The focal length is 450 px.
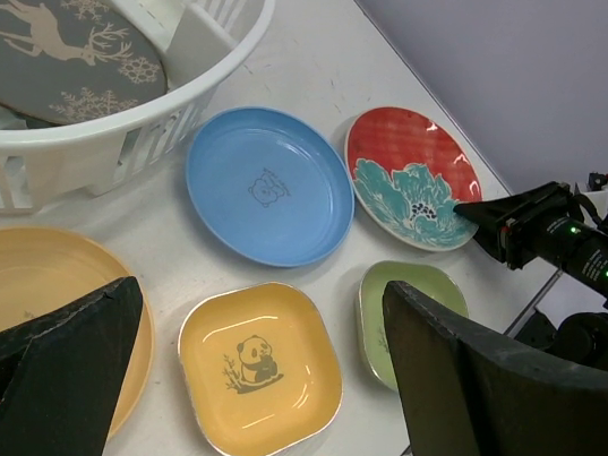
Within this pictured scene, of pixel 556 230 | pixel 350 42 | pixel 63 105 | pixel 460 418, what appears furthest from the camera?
pixel 350 42

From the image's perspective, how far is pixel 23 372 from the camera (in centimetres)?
8.0

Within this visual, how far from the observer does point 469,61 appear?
723mm

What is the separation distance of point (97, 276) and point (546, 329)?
56.1 cm

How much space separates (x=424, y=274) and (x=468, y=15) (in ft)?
1.401

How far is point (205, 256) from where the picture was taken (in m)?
0.448

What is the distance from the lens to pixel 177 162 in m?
0.479

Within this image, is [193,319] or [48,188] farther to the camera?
[193,319]

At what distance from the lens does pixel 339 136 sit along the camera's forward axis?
0.602 m

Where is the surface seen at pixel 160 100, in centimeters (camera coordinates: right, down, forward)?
(-10.1, -9.0, 30.8)

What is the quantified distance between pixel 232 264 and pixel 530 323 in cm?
41.1

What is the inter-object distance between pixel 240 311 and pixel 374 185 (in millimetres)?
250

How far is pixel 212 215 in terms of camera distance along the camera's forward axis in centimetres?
46.3

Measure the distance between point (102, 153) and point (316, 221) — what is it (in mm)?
257

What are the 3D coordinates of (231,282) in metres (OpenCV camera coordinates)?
(-0.074, 0.055, 0.449)

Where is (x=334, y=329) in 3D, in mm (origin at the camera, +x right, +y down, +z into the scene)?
(32, 109, 477)

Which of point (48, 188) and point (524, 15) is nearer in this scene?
point (48, 188)

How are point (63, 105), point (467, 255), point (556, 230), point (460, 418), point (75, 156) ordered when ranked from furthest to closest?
point (467, 255), point (556, 230), point (63, 105), point (75, 156), point (460, 418)

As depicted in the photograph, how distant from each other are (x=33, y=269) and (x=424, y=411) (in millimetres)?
370

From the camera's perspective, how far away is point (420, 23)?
74.7cm

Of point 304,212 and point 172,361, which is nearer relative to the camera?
point 172,361

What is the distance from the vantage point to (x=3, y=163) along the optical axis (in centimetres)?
29.2

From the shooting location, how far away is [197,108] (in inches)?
17.01
